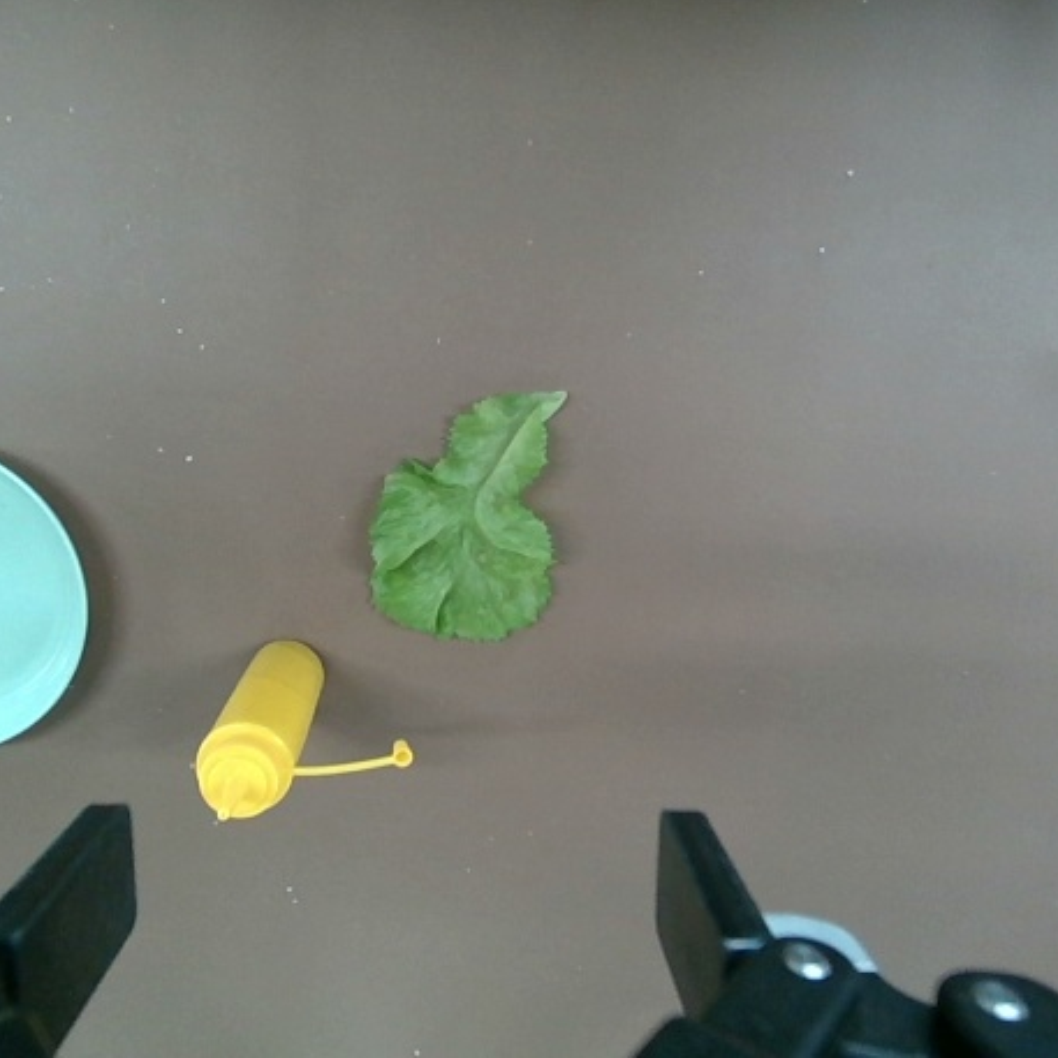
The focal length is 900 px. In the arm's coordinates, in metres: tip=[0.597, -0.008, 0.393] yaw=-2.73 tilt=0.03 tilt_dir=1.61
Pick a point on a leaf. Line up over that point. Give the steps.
Leaf: pixel (461, 554)
Going straight down, the gripper lands at: (447, 515)
Error right in the image ≈ 0.009 m
Error up in the image ≈ -0.025 m
Image right, in the arm's axes = (cos(yaw), sin(yaw)) = (cos(-2.73), sin(-2.73)) = (-0.916, -0.400)
Image up, in the arm's axes = (-sin(yaw), cos(yaw)) = (0.400, -0.916)
Move = error right * image right + error up * image up = 0.009 * (-0.916, -0.400) + (-0.025) * (0.400, -0.916) = (-0.018, 0.019) m
Target = tip + move = (0.597, -0.008) + (-0.018, 0.019) = (0.579, 0.011) m
Distance to move = sqrt((-0.018)^2 + 0.019^2) = 0.026 m
Already lined up (within 0.02 m)? 0.026 >= 0.02, so no
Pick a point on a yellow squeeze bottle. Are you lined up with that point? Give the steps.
Yellow squeeze bottle: pixel (251, 751)
Going straight down, the gripper lands at: (447, 515)
Error right in the image ≈ -0.092 m
Error up in the image ≈ -0.093 m
Image right, in the arm's axes = (cos(yaw), sin(yaw)) = (cos(-2.73), sin(-2.73)) = (-0.916, -0.400)
Image up, in the arm's axes = (-sin(yaw), cos(yaw)) = (0.400, -0.916)
Move = error right * image right + error up * image up = -0.092 * (-0.916, -0.400) + (-0.093) * (0.400, -0.916) = (0.047, 0.122) m
Target = tip + move = (0.597, -0.008) + (0.047, 0.122) = (0.644, 0.114) m
Distance to move = sqrt(0.047^2 + 0.122^2) = 0.131 m
Lined up (within 0.02 m)? 0.131 >= 0.02, so no
